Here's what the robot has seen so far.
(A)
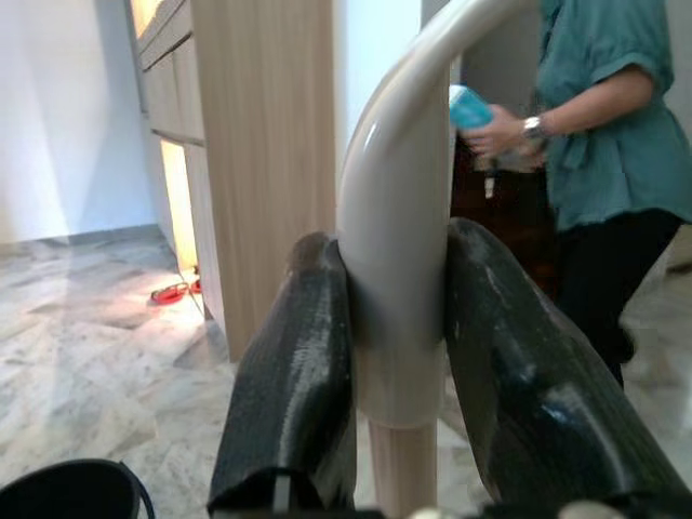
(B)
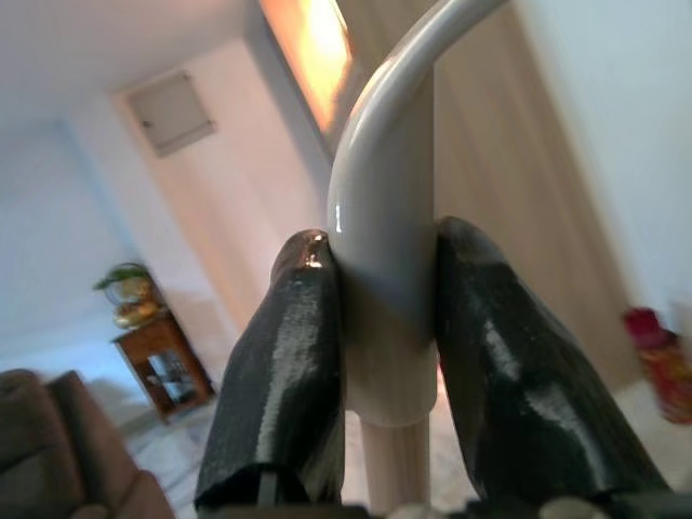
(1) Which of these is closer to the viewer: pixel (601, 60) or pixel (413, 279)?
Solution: pixel (413, 279)
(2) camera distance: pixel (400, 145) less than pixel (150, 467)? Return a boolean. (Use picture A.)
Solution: true
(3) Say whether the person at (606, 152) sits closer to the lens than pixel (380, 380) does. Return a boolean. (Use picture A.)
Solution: false
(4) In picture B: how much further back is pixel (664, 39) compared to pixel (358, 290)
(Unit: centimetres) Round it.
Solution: 74
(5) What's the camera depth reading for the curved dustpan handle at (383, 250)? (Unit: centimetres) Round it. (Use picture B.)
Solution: 8
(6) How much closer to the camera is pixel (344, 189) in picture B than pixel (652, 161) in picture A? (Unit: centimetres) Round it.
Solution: 89
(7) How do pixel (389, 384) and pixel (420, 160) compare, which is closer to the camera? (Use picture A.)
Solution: pixel (420, 160)
